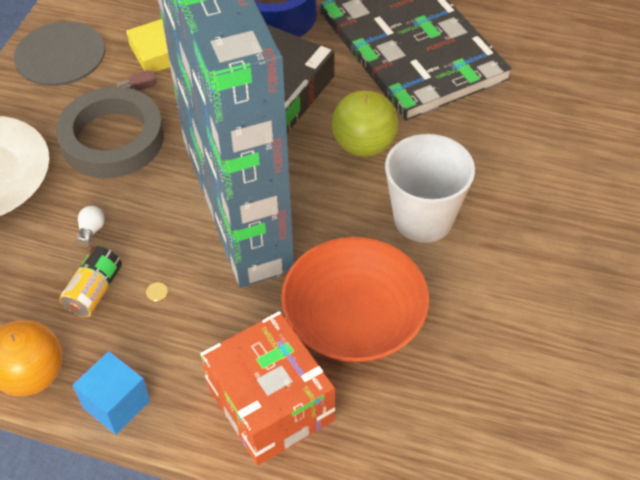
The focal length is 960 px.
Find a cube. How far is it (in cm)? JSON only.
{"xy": [112, 392], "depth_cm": 81.6}
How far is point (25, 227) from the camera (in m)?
0.975
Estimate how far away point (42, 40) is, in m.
1.135
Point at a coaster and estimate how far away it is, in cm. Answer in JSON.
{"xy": [59, 53], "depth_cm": 112.1}
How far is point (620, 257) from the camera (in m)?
0.946
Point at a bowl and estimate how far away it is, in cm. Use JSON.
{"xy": [355, 299], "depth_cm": 91.5}
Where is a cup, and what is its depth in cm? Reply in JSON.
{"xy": [427, 178], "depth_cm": 97.2}
